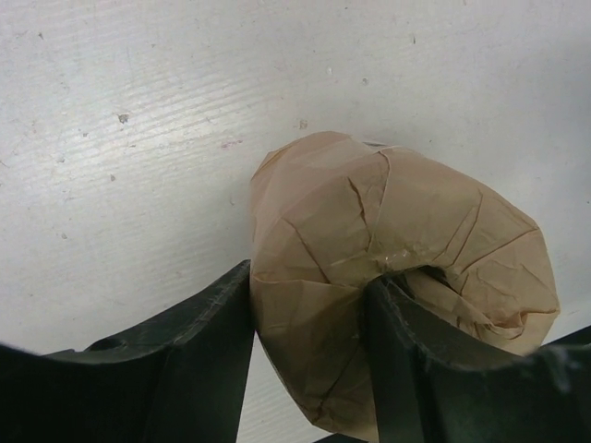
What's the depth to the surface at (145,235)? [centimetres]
22.3 centimetres
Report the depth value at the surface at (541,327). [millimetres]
127 millimetres
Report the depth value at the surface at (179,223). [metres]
0.225 metres
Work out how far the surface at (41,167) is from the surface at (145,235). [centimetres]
6.1 centimetres
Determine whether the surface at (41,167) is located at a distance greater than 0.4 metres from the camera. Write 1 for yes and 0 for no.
0
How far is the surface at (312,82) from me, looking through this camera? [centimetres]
22.3 centimetres
